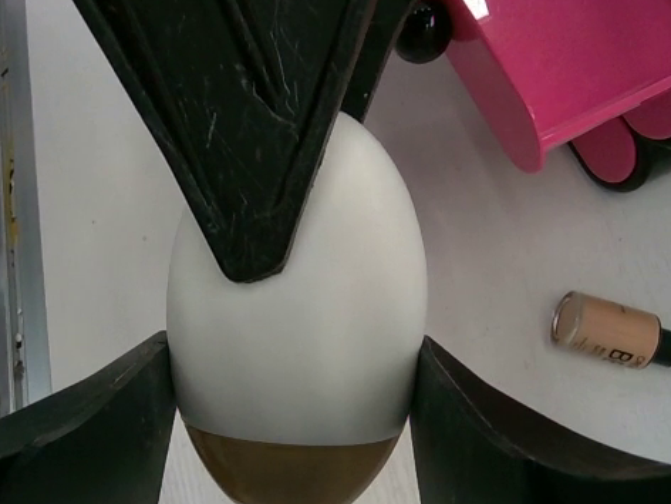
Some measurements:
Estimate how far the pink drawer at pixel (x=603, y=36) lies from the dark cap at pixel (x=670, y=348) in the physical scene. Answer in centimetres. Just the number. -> 18.5
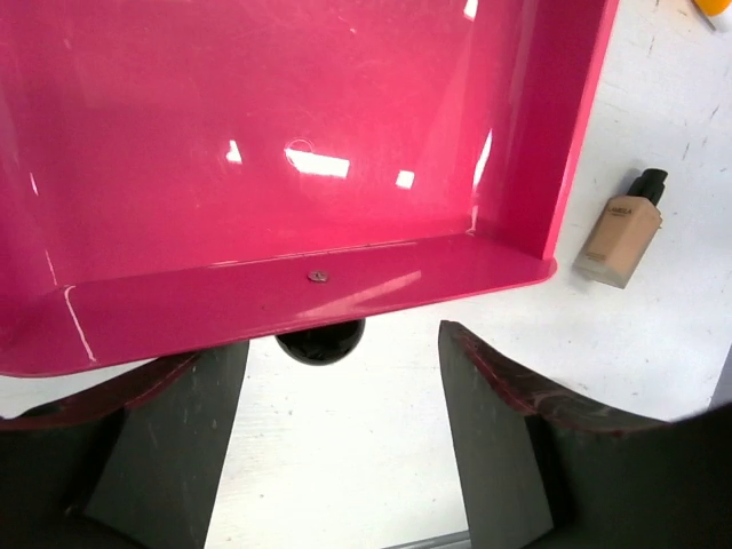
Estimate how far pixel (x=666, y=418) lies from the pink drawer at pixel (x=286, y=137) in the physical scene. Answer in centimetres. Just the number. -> 55.7
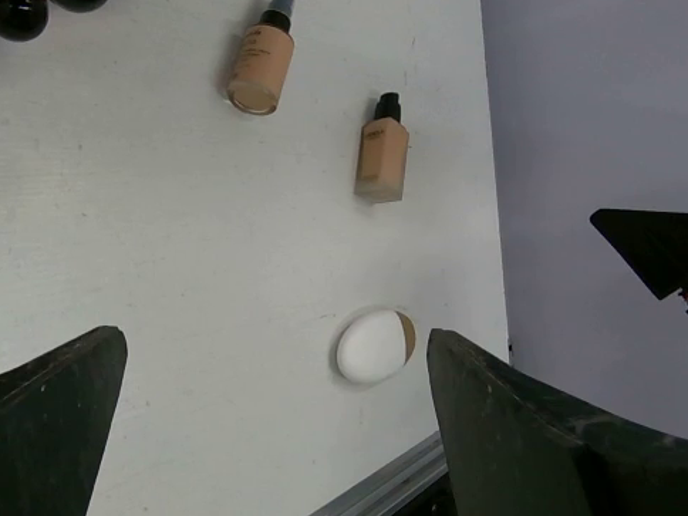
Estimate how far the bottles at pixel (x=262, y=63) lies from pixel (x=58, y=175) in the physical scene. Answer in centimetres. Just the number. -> 15.6
